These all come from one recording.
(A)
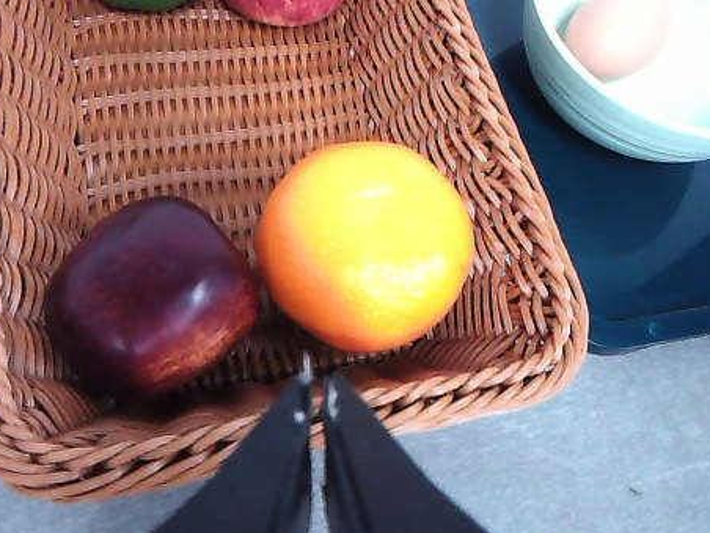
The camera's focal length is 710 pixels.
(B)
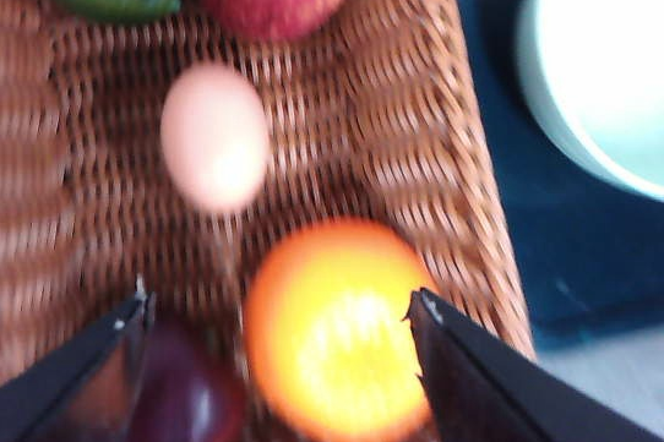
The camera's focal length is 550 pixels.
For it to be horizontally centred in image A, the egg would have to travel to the left.
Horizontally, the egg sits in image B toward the left.
